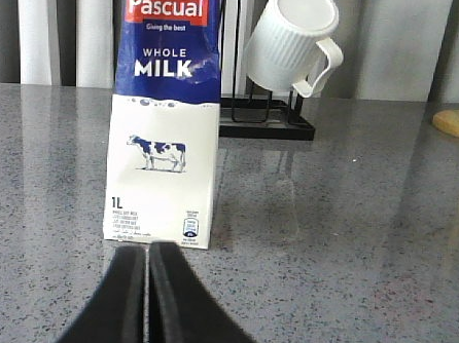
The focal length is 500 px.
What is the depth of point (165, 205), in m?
0.339
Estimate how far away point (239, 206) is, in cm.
42.2
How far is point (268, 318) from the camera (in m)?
0.290
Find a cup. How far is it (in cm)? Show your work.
Location: (297, 22)
Opposite edges: (258, 22), (341, 62)
Size in the image = sqrt((341 - 258)^2 + (62 - 22)^2) = 92 px
Real size ≈ 9.7 cm
Distance from the camera = focal length * real size / size in the image = 500 * 9.7 / 92 = 52.7 cm
